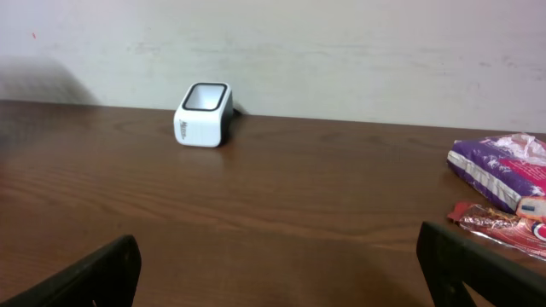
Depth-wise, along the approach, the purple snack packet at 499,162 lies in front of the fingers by 25.1 centimetres.
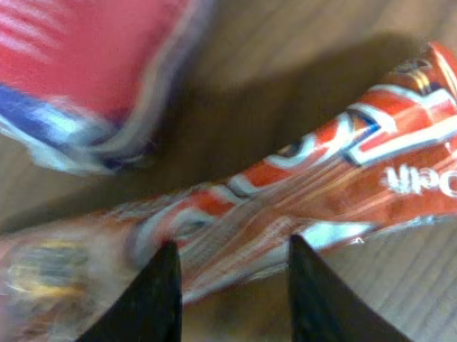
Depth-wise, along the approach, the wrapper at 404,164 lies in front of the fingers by 1.3 centimetres.
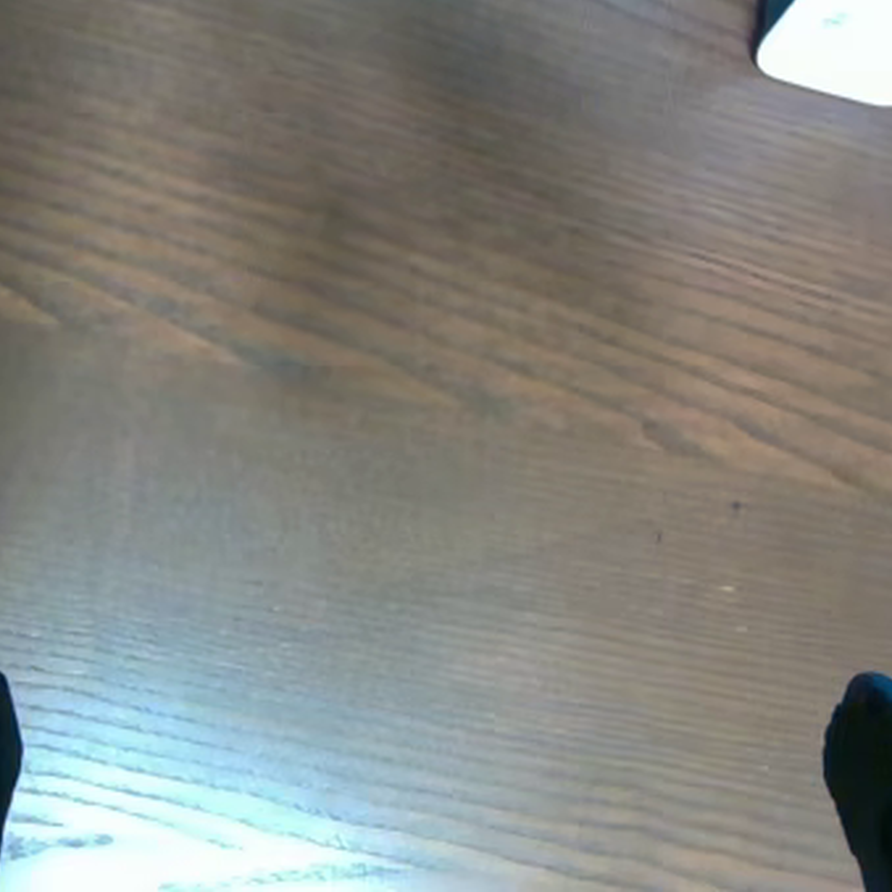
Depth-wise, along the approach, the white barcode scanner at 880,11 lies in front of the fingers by 32.6 centimetres.
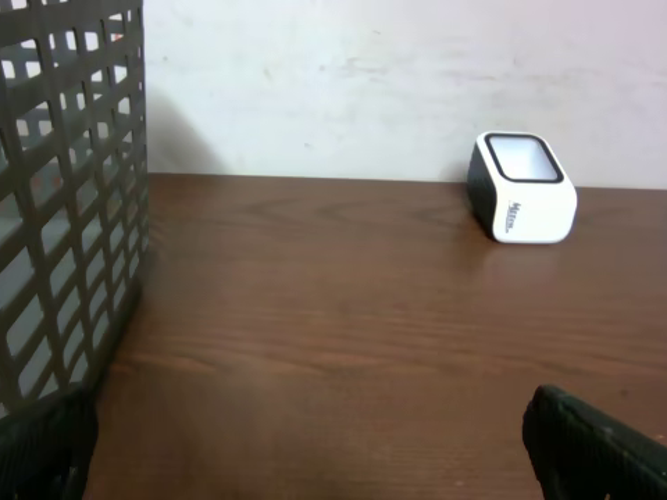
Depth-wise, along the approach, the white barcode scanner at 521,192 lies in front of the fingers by 37.6 centimetres.
